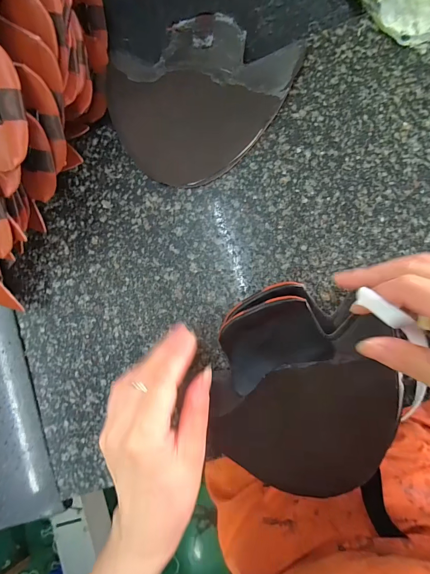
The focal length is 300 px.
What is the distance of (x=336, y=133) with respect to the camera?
278mm

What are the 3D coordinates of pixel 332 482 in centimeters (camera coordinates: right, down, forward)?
(9.6, 16.0, 24.4)

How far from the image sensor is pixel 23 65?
23.0 centimetres

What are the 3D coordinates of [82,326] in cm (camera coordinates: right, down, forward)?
(-13.2, 3.9, 30.0)

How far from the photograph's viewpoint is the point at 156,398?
0.649 feet

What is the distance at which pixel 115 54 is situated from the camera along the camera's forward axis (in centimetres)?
32.8

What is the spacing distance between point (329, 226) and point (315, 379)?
136mm

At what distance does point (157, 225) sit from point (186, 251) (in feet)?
0.132

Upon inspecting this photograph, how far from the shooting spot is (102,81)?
324 mm

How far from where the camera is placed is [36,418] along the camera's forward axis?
302mm

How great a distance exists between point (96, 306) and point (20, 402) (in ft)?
0.420

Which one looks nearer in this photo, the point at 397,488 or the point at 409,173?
the point at 409,173

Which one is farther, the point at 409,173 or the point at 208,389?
the point at 409,173

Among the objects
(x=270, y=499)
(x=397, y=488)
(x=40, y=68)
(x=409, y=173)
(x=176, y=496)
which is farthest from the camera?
(x=270, y=499)

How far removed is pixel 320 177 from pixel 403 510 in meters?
0.331

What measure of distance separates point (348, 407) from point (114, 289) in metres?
0.239

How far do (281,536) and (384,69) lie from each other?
0.482m

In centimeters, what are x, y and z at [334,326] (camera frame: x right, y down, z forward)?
(10.4, 3.4, 26.1)

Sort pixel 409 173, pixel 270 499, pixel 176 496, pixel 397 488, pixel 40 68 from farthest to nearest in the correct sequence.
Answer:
1. pixel 270 499
2. pixel 397 488
3. pixel 409 173
4. pixel 40 68
5. pixel 176 496

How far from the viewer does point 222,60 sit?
295 millimetres

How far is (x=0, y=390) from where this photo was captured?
1.023ft

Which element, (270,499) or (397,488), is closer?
(397,488)

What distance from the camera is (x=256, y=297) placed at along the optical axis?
0.264 meters
